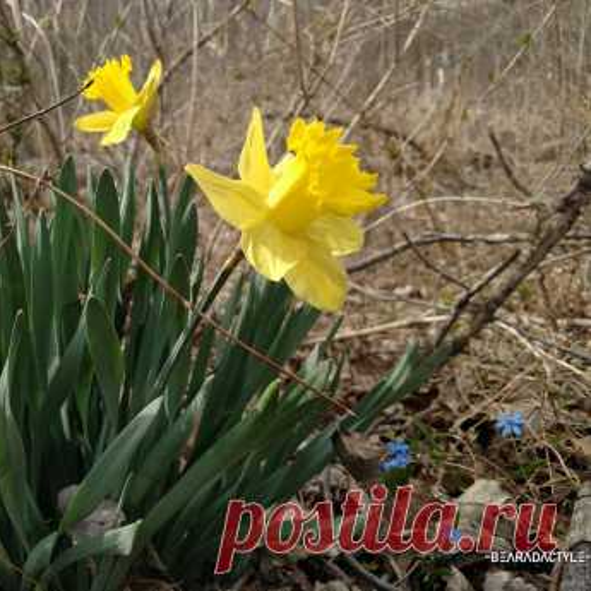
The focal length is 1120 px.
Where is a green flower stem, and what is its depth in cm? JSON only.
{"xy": [197, 319], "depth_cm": 51.1}
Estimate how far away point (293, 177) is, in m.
0.47
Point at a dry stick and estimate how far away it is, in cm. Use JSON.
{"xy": [144, 266], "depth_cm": 43.9}
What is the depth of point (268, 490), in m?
0.55
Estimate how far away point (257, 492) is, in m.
0.55
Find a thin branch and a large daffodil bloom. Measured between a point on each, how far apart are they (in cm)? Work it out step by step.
Thin branch: pixel (11, 125), depth ≈ 47.9 cm
Large daffodil bloom: pixel (297, 208), depth ≈ 47.4 cm
Offset in the image plane ≈ 12.7 cm
Depth offset = 47.9 − 47.4 = 0.5 cm
Total distance = √(offset in the image plane² + depth offset²) = √(12.7² + 0.5²) = 12.7 cm
